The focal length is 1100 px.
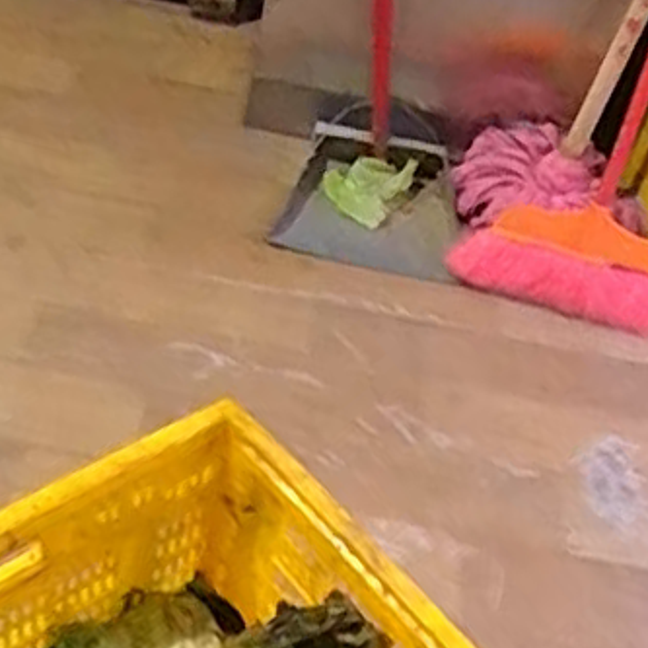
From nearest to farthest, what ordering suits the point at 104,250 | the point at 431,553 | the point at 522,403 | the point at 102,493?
the point at 102,493 → the point at 431,553 → the point at 522,403 → the point at 104,250

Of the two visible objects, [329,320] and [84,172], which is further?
[84,172]

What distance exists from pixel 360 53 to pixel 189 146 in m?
0.32

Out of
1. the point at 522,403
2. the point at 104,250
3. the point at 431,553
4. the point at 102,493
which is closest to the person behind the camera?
the point at 102,493

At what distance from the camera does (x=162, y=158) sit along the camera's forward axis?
70.76 inches

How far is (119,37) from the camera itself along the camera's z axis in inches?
84.42

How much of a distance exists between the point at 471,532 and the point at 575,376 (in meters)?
0.29

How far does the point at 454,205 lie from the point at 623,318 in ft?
1.06

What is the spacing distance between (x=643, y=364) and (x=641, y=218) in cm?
31.1

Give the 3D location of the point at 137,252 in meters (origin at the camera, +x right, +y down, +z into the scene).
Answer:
(-0.275, -0.106, 1.602)

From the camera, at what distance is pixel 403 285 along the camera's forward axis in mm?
1567

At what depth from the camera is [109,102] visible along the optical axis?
192.2cm

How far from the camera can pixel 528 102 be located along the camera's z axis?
177.3 centimetres

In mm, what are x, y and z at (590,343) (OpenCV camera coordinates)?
(357, 25, 1513)

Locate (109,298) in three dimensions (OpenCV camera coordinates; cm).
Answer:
(-30.0, -3.5, 152.9)

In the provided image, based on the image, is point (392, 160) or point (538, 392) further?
point (392, 160)

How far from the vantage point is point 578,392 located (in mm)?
1452

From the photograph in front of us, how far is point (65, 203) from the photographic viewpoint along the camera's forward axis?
1.68 meters

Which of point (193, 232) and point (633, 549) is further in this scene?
point (193, 232)

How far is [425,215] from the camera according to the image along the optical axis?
1703 millimetres

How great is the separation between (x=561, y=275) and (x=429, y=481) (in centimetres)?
38.0

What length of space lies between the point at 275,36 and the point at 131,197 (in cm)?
37.2

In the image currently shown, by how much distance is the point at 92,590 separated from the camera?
727 mm
